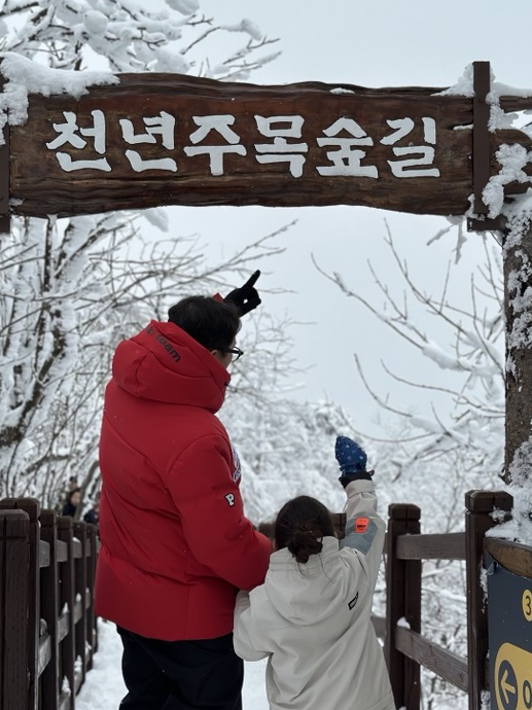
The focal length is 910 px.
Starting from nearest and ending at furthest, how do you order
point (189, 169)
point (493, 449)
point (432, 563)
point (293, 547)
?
point (293, 547) → point (189, 169) → point (493, 449) → point (432, 563)

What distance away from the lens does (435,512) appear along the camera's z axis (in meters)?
26.4

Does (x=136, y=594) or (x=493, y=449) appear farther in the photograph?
(x=493, y=449)

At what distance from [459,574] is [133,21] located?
14497 mm

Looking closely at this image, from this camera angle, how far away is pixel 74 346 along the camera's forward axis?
27.3 ft

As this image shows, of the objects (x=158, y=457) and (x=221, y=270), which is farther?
(x=221, y=270)

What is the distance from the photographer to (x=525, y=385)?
3.69 m

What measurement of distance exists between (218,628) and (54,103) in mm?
2221

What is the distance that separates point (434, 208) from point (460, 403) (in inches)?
231

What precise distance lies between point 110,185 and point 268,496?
19562 mm

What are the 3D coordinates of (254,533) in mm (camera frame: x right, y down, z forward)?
(-36, 562, 2875)

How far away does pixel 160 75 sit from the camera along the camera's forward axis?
12.5 feet

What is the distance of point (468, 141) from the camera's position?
12.5 ft

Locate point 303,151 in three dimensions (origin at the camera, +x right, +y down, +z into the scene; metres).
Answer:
(0.15, -0.85, 3.74)

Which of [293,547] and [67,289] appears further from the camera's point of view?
[67,289]

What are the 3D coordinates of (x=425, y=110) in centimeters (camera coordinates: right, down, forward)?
(68, -104, 381)

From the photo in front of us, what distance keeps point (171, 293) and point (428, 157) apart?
687 cm

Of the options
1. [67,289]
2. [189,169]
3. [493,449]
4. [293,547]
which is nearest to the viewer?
[293,547]

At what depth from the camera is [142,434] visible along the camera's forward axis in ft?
9.42

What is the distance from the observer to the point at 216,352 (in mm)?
3003

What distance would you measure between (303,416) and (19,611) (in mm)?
22096

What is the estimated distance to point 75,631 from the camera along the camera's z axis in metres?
6.76

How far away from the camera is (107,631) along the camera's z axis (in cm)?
1134
